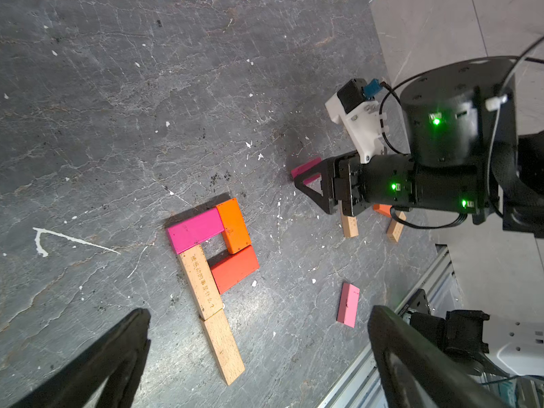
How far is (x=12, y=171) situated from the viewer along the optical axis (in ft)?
0.591

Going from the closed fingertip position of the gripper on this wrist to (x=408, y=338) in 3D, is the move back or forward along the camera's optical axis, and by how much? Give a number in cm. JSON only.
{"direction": "back", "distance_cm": 1.9}

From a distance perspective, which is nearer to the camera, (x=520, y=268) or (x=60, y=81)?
(x=60, y=81)

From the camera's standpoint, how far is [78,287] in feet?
0.654

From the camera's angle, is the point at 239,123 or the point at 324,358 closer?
the point at 239,123

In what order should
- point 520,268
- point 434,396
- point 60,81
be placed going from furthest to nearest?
point 520,268 → point 60,81 → point 434,396

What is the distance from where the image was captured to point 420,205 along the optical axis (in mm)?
250

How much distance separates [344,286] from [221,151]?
29.8 cm

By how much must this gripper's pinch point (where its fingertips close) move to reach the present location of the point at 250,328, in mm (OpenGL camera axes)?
(-23, -103, -202)

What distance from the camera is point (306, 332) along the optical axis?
0.352m

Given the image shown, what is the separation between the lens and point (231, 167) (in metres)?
0.307

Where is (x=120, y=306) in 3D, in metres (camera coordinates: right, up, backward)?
(-0.148, -0.092, -0.217)

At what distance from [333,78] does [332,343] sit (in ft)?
1.524

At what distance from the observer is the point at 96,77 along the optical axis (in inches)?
8.76

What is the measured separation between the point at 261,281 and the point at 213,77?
0.890 ft

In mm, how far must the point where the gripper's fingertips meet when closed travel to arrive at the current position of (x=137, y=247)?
190

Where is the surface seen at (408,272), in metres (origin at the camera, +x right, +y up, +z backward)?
(0.316, -0.147, -0.556)

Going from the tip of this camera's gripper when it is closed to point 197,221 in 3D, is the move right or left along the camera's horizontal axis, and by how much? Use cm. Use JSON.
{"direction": "left", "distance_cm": 8.1}

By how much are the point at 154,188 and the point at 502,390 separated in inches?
45.42

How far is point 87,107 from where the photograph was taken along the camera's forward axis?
216mm

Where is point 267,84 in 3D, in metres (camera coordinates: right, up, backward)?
(-0.009, 0.181, -0.361)

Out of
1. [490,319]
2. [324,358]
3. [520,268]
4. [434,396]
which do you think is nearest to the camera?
[434,396]

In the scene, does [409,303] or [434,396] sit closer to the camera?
[434,396]

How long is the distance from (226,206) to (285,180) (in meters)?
0.119

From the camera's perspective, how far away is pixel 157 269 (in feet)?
0.788

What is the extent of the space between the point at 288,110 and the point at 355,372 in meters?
0.432

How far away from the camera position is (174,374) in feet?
0.790
